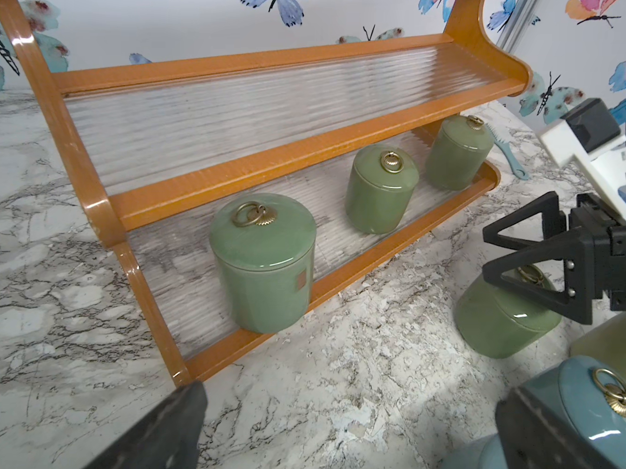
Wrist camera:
<question>my fingertips and the sage green canister @ (500, 323): how far apart? A rough figure will do.</question>
<answer>The gap is 235 mm.</answer>
